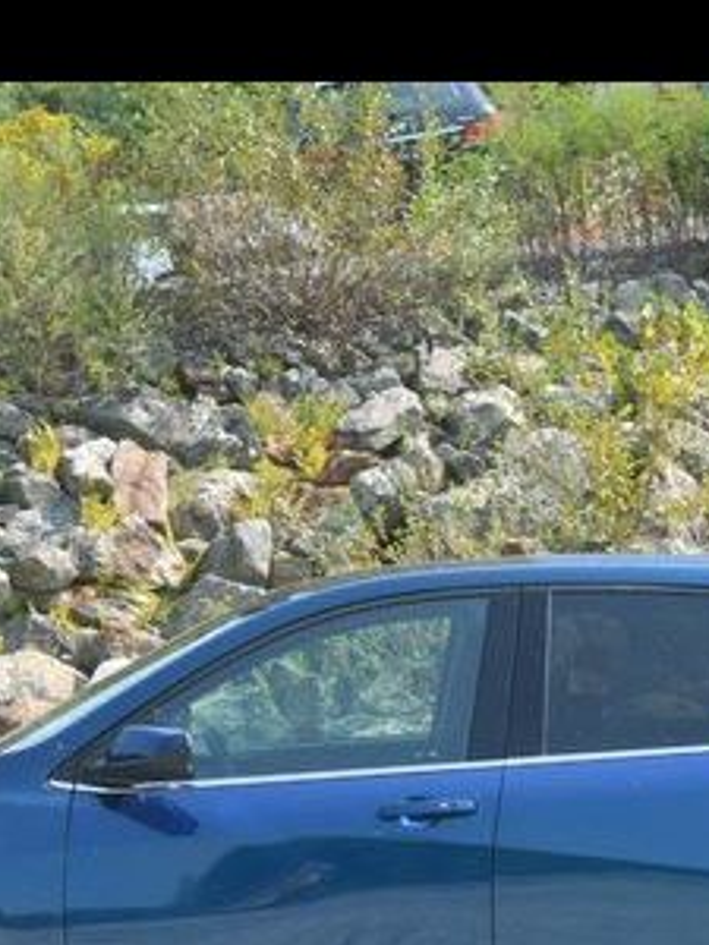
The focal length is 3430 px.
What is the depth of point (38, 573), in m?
16.406
